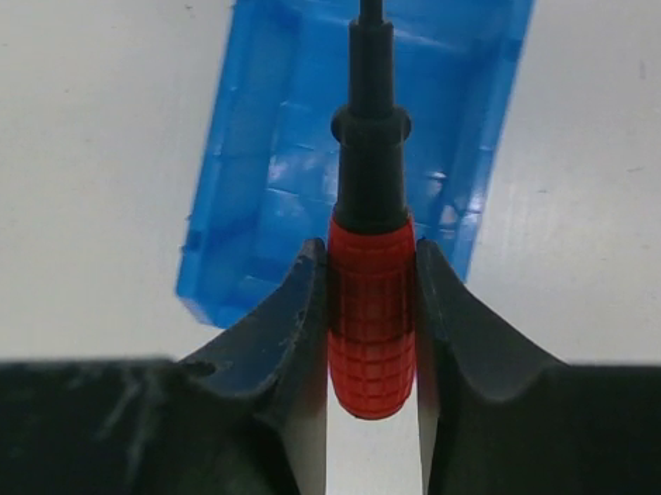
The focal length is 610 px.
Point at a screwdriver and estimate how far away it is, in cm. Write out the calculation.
Location: (370, 238)
Edge pixels: (332, 126), (409, 126)
Size in pixels = 409 - 332 = 77 px
Actual size ≈ 1.5 cm
Depth = focal length × actual size / size in pixels = 610 × 1.5 / 77 = 11.9 cm
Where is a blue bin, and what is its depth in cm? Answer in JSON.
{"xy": [457, 9], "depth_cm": 35.0}
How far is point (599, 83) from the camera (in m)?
0.419
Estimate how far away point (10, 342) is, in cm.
45.5
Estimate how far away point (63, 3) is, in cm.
43.8
